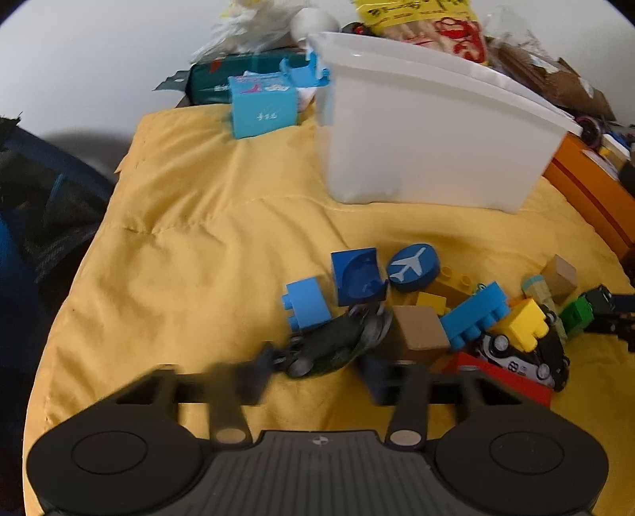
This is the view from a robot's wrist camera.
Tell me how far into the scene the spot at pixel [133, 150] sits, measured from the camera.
28 centimetres
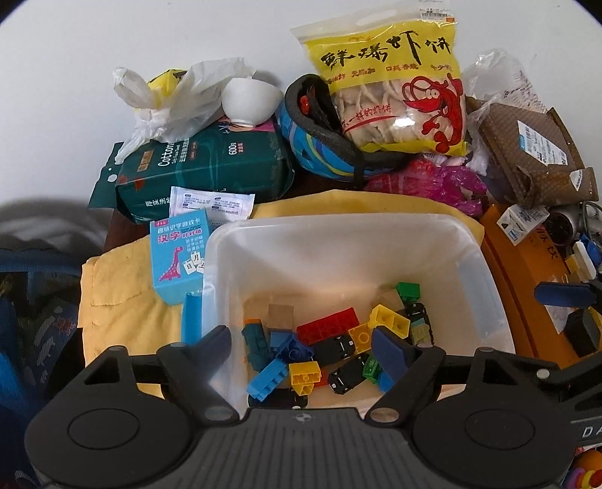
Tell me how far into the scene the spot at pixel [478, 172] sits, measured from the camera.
41 centimetres
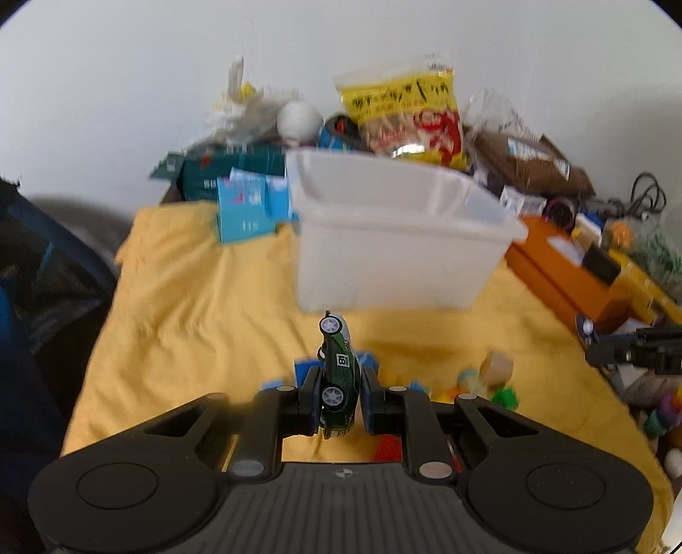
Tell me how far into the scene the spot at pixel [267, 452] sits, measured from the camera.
7 centimetres
